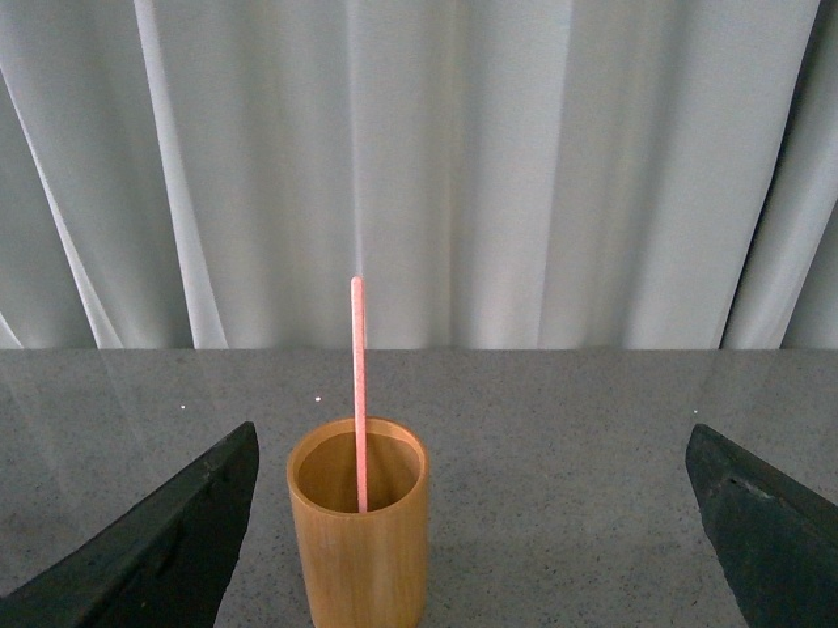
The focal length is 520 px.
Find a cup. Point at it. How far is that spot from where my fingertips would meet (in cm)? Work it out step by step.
Where the fingertips would meet: pixel (460, 437), depth: about 10.0 cm
Cup: pixel (364, 559), depth: about 28.0 cm
Ahead = object depth - fingertip depth = 28.0 - 10.0 = 18.0 cm
Right of the fingertips: about -3.8 cm
Down from the fingertips: about 10.6 cm
Total distance = sqrt(ahead^2 + right^2 + down^2) = sqrt(18.0^2 + (-3.8)^2 + 10.6^2) = 21.2 cm
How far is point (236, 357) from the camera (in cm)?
62.2
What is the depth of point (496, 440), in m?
0.498
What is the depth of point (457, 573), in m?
0.377
